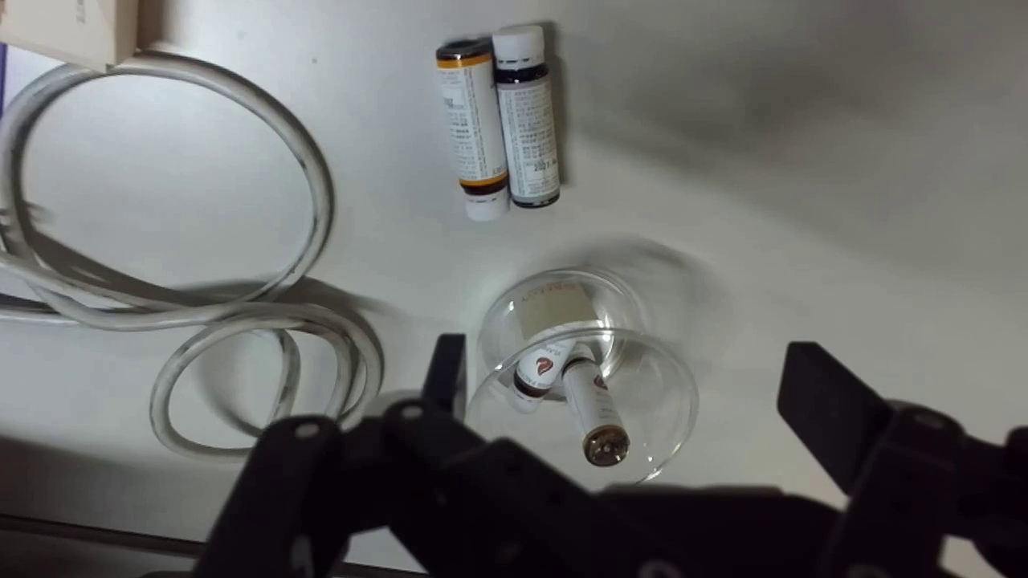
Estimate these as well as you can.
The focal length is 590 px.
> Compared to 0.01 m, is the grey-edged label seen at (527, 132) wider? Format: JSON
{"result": true}
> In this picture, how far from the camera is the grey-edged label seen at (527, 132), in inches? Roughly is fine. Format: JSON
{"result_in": 10}
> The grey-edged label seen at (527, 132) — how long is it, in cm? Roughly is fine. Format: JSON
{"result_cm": 5}
